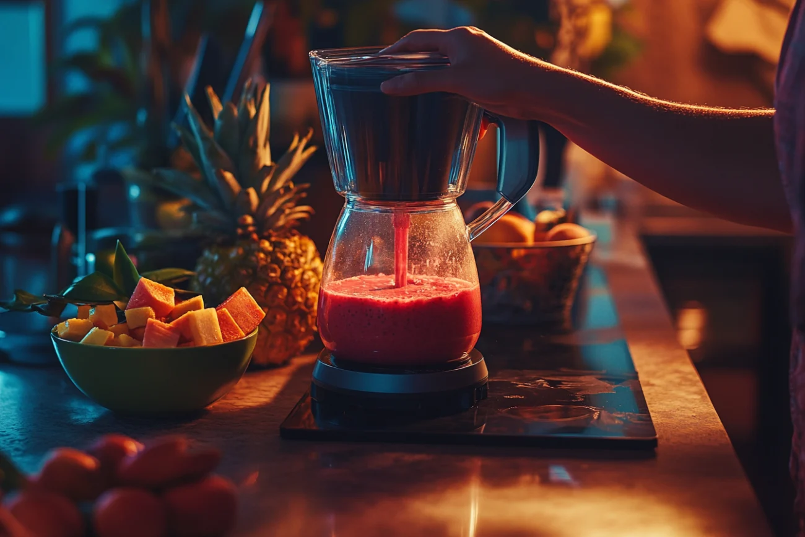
wondering how long the blender is
Answer in feet. Leave out the unit.
=> 1.1
i wonder if the pineapple is wider than 0.2 feet
=> yes
How far apart, point to point, are the sliced fruit pile @ (163, 320) and the blender @ (403, 234), in feet? Leave out the unit.
=> 0.8
the pineapple vs the sliced fruit pile @ (163, 320), which is bigger irl
=> pineapple
Measure how far the pineapple @ (251, 219) and the green bowl @ (155, 375) are from each other. Answer in feet. Leave out the unit.
=> 0.9
Looking at the picture, what's the actual width of the blender, in feet? Leave out the unit.
=> 0.5
What's the depth of the blender in this frame, in feet? Leave out the unit.
=> 4.1
